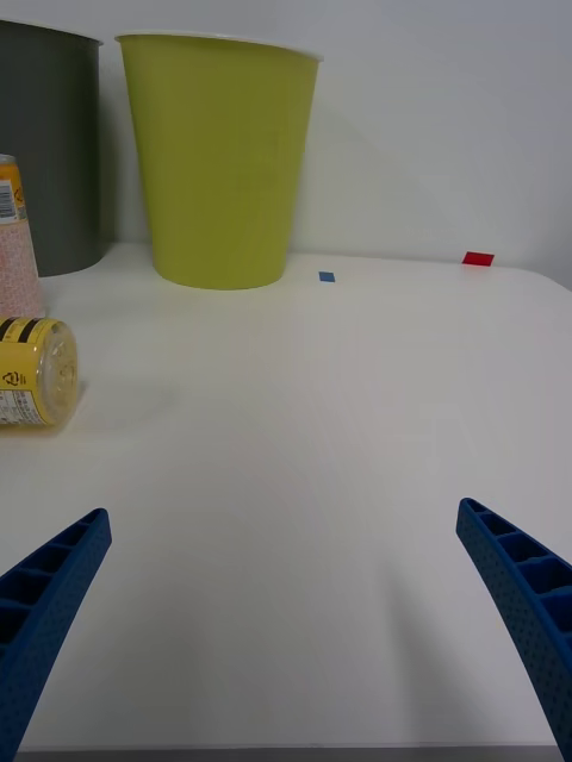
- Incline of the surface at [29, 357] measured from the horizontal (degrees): 44
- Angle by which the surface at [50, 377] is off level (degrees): 88
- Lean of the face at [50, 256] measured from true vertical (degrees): 7
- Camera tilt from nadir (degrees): 59
